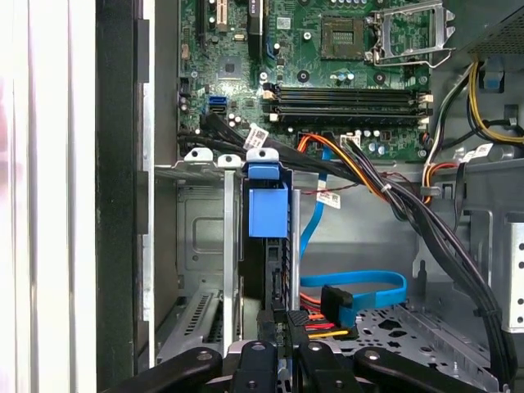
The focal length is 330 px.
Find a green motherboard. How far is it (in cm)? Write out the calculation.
Location: (317, 40)
Opposite edges: (182, 80), (429, 80)
Size in pixels = 429 − 182 = 247 px
Real size ≈ 23.9 cm
Depth = focal length × real size ÷ size in pixels = 330 × 23.9 ÷ 247 = 31.9 cm
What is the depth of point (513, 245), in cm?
17.5
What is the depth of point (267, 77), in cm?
31.4
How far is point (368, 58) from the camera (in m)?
0.316
